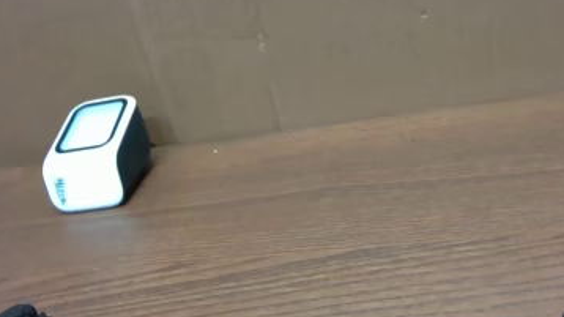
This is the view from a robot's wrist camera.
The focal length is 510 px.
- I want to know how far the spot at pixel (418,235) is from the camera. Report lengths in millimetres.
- Approximately 405 millimetres.
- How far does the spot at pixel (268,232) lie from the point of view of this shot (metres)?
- I'd say 0.460 metres.
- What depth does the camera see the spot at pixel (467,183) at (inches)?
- Approximately 17.8 inches.
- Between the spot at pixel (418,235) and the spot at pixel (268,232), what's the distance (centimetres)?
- roughly 13.3 centimetres
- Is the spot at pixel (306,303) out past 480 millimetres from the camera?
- No
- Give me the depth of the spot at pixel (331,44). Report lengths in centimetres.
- 59.7 centimetres, roughly.
